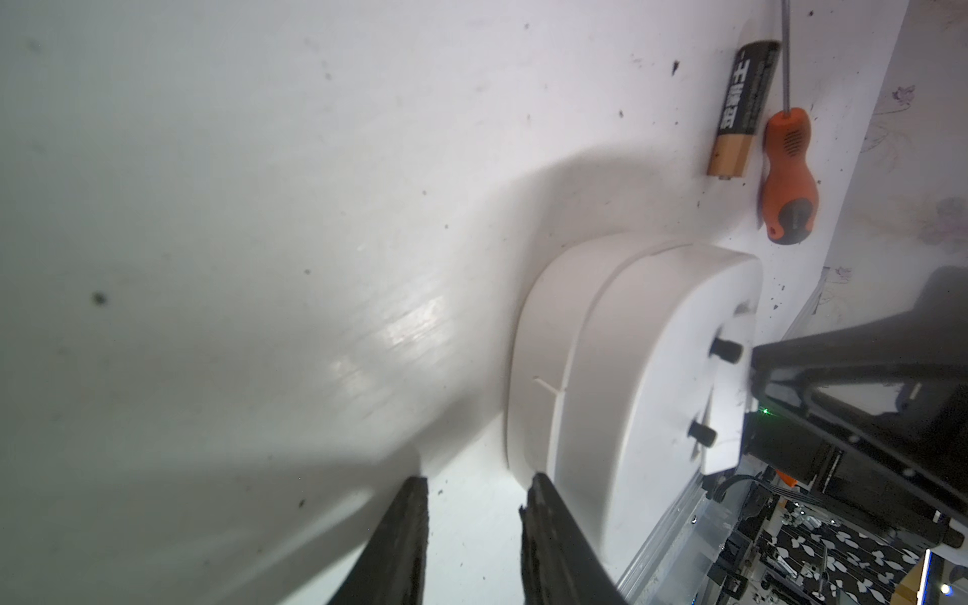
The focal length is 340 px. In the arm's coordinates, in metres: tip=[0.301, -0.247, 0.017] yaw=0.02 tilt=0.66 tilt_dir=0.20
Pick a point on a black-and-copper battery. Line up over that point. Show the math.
Black-and-copper battery: at (754, 66)
Going straight down, the gripper lands at: (457, 464)
Gap right in the image ≈ 0.140 m
Gap up in the image ≈ 0.114 m
Image right, in the arm's axes = (cos(yaw), sin(yaw)) = (cos(0.02), sin(0.02)) = (1.000, 0.020)
Image up, in the arm's axes = (-sin(yaw), cos(yaw)) = (-0.020, 1.000)
Move = gap right × image right + gap up × image up = 0.140 × (1.000, 0.020) + 0.114 × (-0.020, 1.000) = (0.138, 0.117) m
Target = tip + move = (0.301, -0.247) + (0.138, 0.117) = (0.439, -0.130) m
Length of the move = √(0.138² + 0.117²) = 0.181 m
Already lined up (within 0.02 m)? 0.181 ≥ 0.02, so no
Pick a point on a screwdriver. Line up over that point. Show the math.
Screwdriver: at (791, 198)
Going straight down, the gripper lands at: (457, 464)
Gap right in the image ≈ 0.228 m
Gap up in the image ≈ 0.061 m
Image right, in the arm's axes = (cos(yaw), sin(yaw)) = (cos(0.02), sin(0.02)) = (1.000, 0.020)
Image up, in the arm's axes = (-sin(yaw), cos(yaw)) = (-0.020, 1.000)
Move = gap right × image right + gap up × image up = 0.228 × (1.000, 0.020) + 0.061 × (-0.020, 1.000) = (0.227, 0.066) m
Target = tip + move = (0.301, -0.247) + (0.227, 0.066) = (0.528, -0.181) m
Length of the move = √(0.227² + 0.066²) = 0.236 m
Already lined up (within 0.02 m)? 0.236 ≥ 0.02, so no
